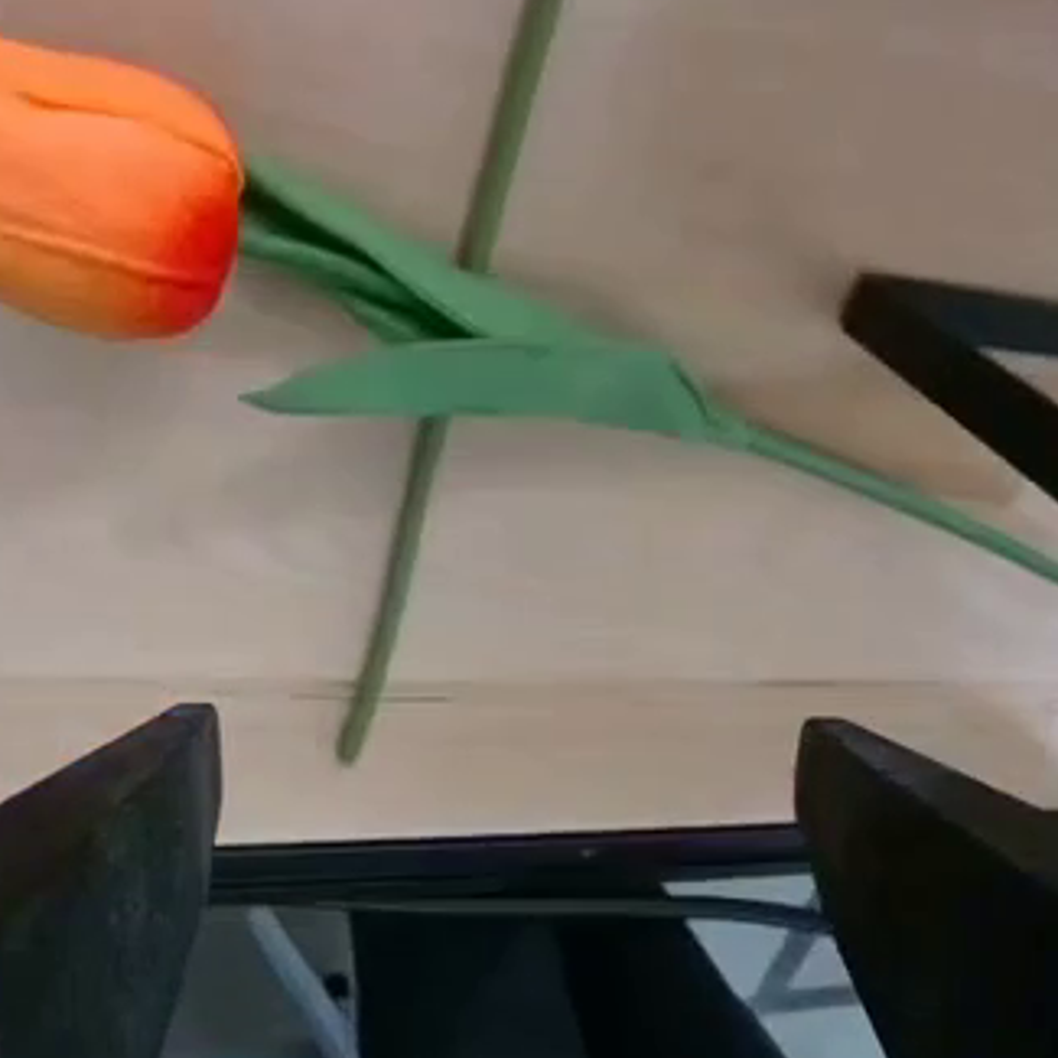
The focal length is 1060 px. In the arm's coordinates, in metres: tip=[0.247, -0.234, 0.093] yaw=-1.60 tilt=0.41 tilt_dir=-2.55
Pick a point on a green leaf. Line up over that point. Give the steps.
Green leaf: pixel (489, 310)
Spot straight below the gripper: (350, 356)
Offset right in the image ~ 0.021 m
Offset up in the image ~ 0.012 m
Image right, in the arm's axes = (cos(yaw), sin(yaw)) = (cos(-1.60), sin(-1.60)) = (-0.029, -1.000)
Image up, in the arm's axes = (-sin(yaw), cos(yaw)) = (1.000, -0.029)
Move = offset right * image right + offset up * image up = 0.021 * (-0.029, -1.000) + 0.012 * (1.000, -0.029) = (0.011, -0.021) m
New position = tip + move = (0.247, -0.234) + (0.011, -0.021) = (0.258, -0.255) m
Distance to move = sqrt(0.011**2 + (-0.021)**2) = 0.024 m
Lined up already (within 0.02 m)? 0.024 >= 0.02, so no
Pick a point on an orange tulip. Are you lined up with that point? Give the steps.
Orange tulip: pixel (53, 164)
Spot straight below the gripper: (350, 356)
Offset right in the image ~ -0.038 m
Offset up in the image ~ 0.046 m
Image right, in the arm's axes = (cos(yaw), sin(yaw)) = (cos(-1.60), sin(-1.60)) = (-0.029, -1.000)
Image up, in the arm's axes = (-sin(yaw), cos(yaw)) = (1.000, -0.029)
Move = offset right * image right + offset up * image up = -0.038 * (-0.029, -1.000) + 0.046 * (1.000, -0.029) = (0.047, 0.037) m
New position = tip + move = (0.247, -0.234) + (0.047, 0.037) = (0.294, -0.197) m
Distance to move = sqrt(0.047**2 + 0.037**2) = 0.060 m
Lined up (within 0.02 m)? 0.060 >= 0.02, so no
